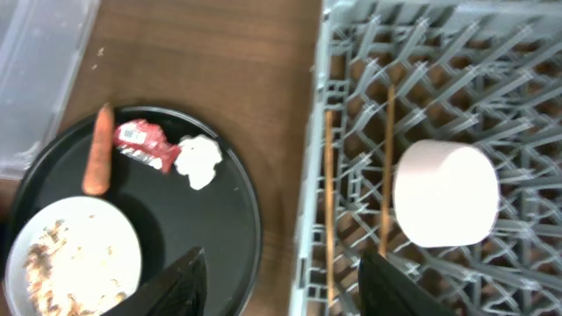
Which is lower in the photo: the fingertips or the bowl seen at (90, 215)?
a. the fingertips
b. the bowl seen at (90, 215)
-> a
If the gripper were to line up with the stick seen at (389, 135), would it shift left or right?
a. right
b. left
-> a
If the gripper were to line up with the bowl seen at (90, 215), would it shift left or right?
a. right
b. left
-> b
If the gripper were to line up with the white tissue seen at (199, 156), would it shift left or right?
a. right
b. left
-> b
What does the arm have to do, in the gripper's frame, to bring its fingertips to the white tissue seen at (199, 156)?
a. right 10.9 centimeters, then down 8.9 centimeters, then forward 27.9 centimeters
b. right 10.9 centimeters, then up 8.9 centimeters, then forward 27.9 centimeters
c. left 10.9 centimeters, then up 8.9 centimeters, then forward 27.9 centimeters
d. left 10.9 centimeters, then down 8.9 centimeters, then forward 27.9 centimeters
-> d
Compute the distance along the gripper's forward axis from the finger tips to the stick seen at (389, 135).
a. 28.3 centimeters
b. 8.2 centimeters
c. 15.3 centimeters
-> a
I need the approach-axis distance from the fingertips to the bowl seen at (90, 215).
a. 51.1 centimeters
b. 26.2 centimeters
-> b
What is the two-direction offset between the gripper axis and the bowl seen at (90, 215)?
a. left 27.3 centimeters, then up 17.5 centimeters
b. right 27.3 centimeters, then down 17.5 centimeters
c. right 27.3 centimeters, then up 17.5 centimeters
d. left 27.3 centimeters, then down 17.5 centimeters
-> d
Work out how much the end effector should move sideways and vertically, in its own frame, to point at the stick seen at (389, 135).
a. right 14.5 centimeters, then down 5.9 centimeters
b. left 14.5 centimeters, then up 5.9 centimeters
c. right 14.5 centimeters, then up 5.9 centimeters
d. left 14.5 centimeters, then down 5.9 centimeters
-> a
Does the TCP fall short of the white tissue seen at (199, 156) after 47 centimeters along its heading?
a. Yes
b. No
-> b
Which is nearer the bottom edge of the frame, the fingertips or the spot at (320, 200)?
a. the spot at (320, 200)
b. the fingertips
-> b
